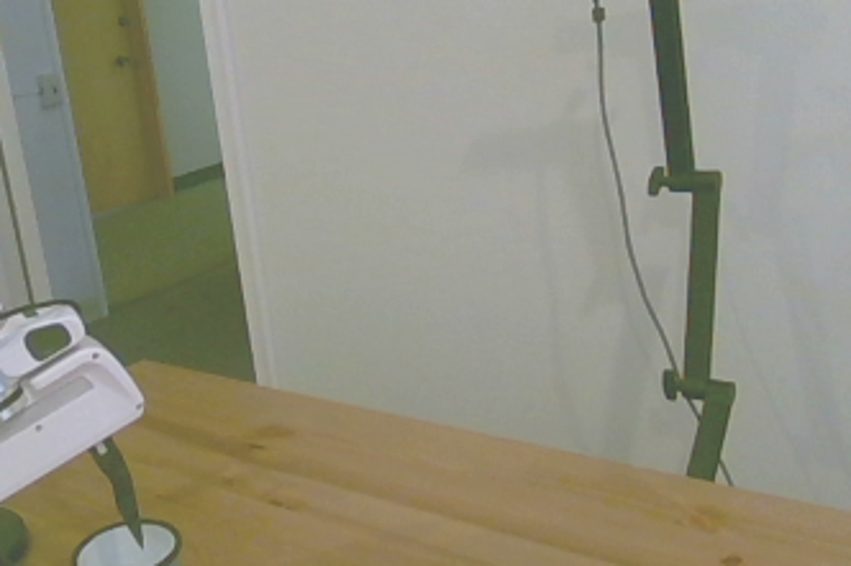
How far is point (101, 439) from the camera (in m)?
0.76
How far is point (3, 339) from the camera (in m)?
0.70
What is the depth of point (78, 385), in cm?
74.5
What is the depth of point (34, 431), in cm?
73.5
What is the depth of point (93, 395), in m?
0.75
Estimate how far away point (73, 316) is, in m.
0.73
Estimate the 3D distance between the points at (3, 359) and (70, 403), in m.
0.07
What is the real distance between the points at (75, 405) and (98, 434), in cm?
2.9
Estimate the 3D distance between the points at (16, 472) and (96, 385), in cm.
8.3
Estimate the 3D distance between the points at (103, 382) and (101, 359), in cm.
2.1
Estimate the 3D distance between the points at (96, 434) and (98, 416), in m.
0.01
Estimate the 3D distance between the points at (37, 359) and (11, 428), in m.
0.06
